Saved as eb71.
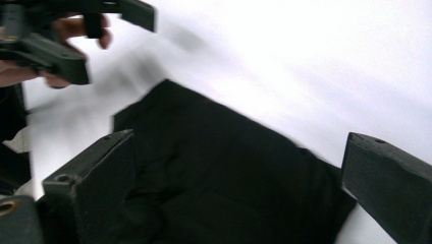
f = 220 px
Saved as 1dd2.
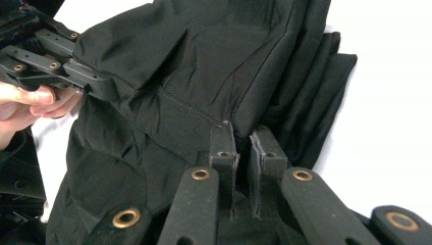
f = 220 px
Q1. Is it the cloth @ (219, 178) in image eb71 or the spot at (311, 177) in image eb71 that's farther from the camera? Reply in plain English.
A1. From the camera's viewpoint, the farther of the cloth @ (219, 178) in image eb71 and the spot at (311, 177) in image eb71 is the cloth @ (219, 178) in image eb71.

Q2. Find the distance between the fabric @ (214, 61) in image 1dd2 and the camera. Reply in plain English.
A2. The fabric @ (214, 61) in image 1dd2 is at a depth of 121 mm.

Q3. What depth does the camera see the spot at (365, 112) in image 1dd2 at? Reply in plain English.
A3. In camera coordinates, the spot at (365, 112) in image 1dd2 has a depth of 104 mm.

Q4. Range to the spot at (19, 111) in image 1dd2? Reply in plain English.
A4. The spot at (19, 111) in image 1dd2 has a depth from the camera of 234 mm.

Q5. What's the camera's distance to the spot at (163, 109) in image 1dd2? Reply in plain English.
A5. In camera coordinates, the spot at (163, 109) in image 1dd2 has a depth of 144 mm.

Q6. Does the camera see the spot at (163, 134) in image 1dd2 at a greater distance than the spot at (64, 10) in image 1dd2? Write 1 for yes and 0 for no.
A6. 0

